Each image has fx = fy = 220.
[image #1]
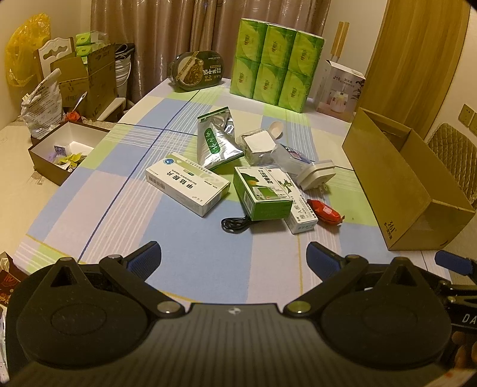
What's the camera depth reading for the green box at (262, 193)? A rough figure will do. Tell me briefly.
I'd estimate 30 cm.

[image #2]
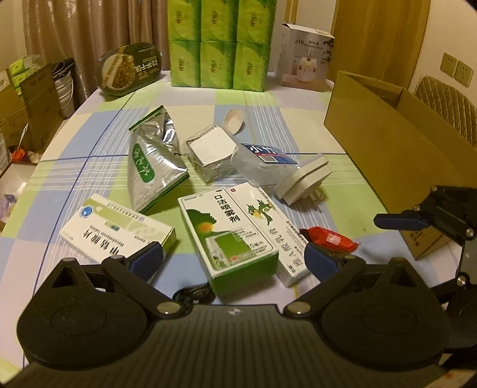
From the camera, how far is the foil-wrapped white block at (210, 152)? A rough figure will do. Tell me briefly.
I'd estimate 30 cm.

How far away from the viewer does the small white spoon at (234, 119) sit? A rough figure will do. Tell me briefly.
40 cm or so.

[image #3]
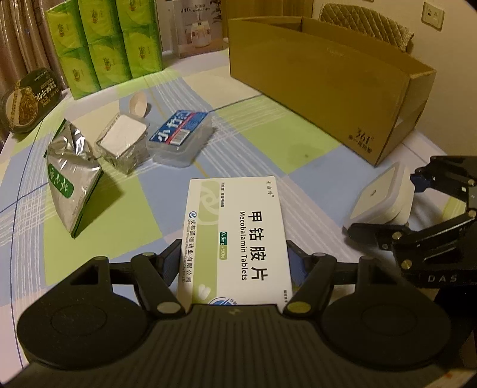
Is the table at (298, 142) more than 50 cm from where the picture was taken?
No.

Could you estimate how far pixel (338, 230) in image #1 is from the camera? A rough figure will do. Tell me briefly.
35 cm, roughly.

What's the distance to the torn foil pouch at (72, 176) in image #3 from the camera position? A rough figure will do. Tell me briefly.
Its depth is about 20 cm.

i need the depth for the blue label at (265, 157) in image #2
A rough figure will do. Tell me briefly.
Depth: 26 cm.

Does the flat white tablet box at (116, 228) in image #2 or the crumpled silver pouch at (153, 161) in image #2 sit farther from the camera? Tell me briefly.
The crumpled silver pouch is further away.

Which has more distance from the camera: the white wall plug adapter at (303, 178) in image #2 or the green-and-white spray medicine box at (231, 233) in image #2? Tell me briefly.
The white wall plug adapter sits farther back.

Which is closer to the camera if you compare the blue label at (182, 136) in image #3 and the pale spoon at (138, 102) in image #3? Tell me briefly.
The blue label is nearer.

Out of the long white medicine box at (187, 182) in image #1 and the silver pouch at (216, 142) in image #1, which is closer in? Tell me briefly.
The long white medicine box is nearer the lens.

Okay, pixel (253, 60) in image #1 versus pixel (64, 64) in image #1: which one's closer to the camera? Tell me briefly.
Pixel (253, 60) in image #1.

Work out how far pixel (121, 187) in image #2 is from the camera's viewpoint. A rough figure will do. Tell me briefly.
The camera is 28 cm from pixel (121, 187) in image #2.

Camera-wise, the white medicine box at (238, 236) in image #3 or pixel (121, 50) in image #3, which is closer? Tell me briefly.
The white medicine box at (238, 236) in image #3 is nearer.

